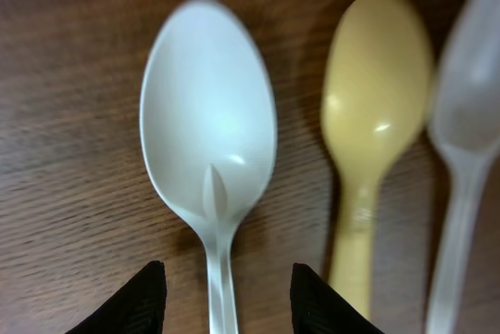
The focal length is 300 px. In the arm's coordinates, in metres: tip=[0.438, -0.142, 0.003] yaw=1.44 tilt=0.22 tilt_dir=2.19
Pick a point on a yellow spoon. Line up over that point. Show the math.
Yellow spoon: at (380, 64)
Spot straight below the gripper: (223, 261)
Gap right in the image ~ 0.044 m
Gap up in the image ~ 0.064 m
Image right, in the arm's axes = (cos(yaw), sin(yaw)) = (cos(1.44), sin(1.44)) = (0.130, 0.991)
Image up, in the arm's axes = (-sin(yaw), cos(yaw)) = (-0.991, 0.130)
Move = gap right * image right + gap up * image up = 0.044 * (0.130, 0.991) + 0.064 * (-0.991, 0.130) = (-0.058, 0.052) m
Target = tip + move = (0.438, -0.142) + (-0.058, 0.052) = (0.380, -0.090) m
Distance to move = sqrt((-0.058)**2 + 0.052**2) = 0.078 m
Already lined up (within 0.02 m)? 0.078 >= 0.02, so no
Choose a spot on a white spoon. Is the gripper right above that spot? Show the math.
White spoon: at (206, 98)
Spot straight below the gripper: (223, 261)
Gap right in the image ~ -0.005 m
Gap up in the image ~ 0.055 m
Image right, in the arm's axes = (cos(yaw), sin(yaw)) = (cos(1.44), sin(1.44)) = (0.130, 0.991)
Image up, in the arm's axes = (-sin(yaw), cos(yaw)) = (-0.991, 0.130)
Move = gap right * image right + gap up * image up = -0.005 * (0.130, 0.991) + 0.055 * (-0.991, 0.130) = (-0.055, 0.002) m
Target = tip + move = (0.438, -0.142) + (-0.055, 0.002) = (0.383, -0.140) m
Distance to move = sqrt((-0.055)**2 + 0.002**2) = 0.055 m
Lined up (within 0.02 m)? 0.055 >= 0.02, so no
